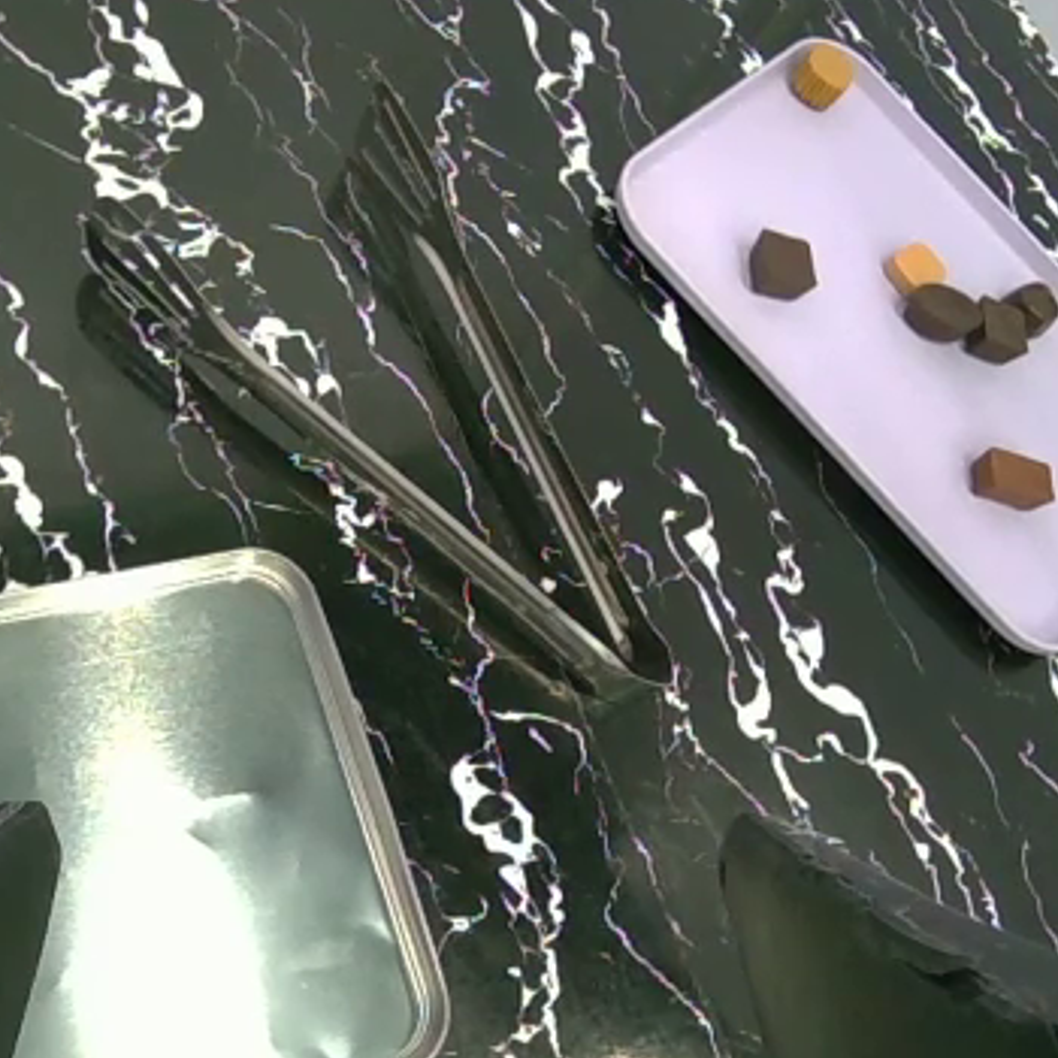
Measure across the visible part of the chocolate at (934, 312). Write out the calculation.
Real size ≈ 3.8 cm
Endpoints: (905, 312), (980, 312)
Size in pixels = 980 − 905 = 75 px
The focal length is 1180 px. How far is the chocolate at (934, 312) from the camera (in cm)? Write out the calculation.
Distance from the camera = focal length × real size ÷ size in pixels = 1180 × 3.8 ÷ 75 = 59.8 cm
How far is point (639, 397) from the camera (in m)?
0.515
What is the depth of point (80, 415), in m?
0.423
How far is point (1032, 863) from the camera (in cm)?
50.6
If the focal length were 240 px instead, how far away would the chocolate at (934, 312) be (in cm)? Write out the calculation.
Distance from the camera = focal length × real size ÷ size in pixels = 240 × 3.8 ÷ 75 = 12.2 cm
